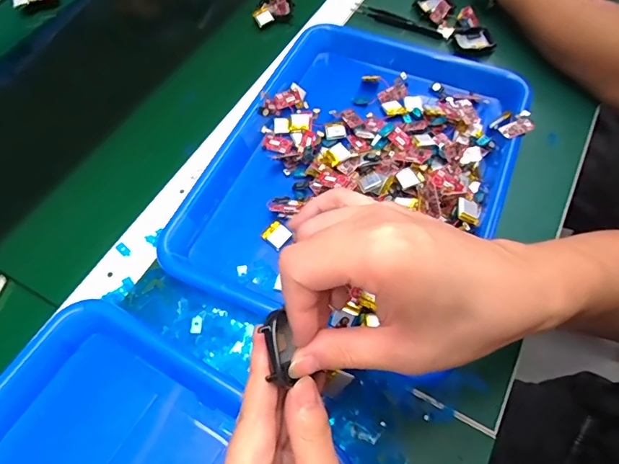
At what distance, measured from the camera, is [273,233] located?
1.222ft

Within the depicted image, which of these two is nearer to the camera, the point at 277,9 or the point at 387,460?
the point at 387,460

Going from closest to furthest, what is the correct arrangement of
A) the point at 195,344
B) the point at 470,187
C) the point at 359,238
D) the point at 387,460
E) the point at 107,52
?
the point at 359,238 < the point at 387,460 < the point at 195,344 < the point at 470,187 < the point at 107,52

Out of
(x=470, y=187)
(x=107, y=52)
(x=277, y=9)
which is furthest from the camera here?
(x=107, y=52)

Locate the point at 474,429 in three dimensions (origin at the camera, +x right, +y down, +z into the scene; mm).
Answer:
(117, 141, 305)

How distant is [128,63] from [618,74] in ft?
4.070

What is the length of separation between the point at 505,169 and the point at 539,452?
0.904 feet

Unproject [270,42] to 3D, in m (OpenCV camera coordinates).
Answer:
(-0.048, -0.233, 0.527)

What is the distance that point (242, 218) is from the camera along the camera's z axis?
0.394 meters

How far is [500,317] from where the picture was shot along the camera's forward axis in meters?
0.190

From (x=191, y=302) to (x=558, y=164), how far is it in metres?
0.374

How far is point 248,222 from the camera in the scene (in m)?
0.390

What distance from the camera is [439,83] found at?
0.449 meters

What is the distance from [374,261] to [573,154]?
0.354 m

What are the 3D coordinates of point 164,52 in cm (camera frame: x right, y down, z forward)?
(-41.4, -51.3, 122.6)

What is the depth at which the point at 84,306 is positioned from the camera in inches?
12.65

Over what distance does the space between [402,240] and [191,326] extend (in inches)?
8.69

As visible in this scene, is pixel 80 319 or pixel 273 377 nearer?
pixel 273 377

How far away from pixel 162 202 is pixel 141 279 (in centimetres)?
8.0

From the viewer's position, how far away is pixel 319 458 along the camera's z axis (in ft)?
0.651

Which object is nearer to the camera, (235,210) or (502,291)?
(502,291)

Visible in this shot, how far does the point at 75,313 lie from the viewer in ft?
1.044

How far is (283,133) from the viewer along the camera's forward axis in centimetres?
42.8
